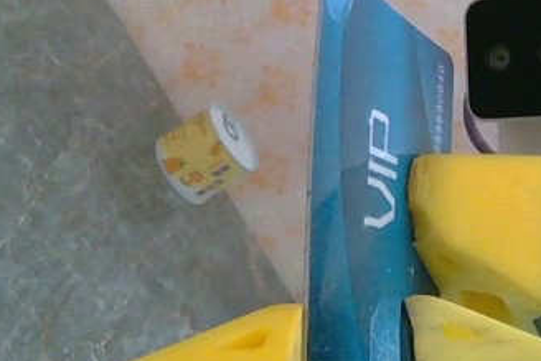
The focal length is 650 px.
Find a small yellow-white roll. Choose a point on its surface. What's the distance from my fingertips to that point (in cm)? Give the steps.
Where the fingertips would meet: at (364, 333), depth ≈ 9.4 cm
Small yellow-white roll: at (205, 154), depth ≈ 57.9 cm
Ahead = object depth - fingertip depth = 57.9 - 9.4 = 48.5 cm
Right of the fingertips ≈ -13.6 cm
Down from the fingertips ≈ 1.9 cm
Distance = √(ahead² + right² + down²) = √(48.5² + (-13.6)² + 1.9²) = 50.4 cm
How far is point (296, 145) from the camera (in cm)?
71.8
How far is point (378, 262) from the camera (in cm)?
11.2
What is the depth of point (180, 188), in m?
0.586
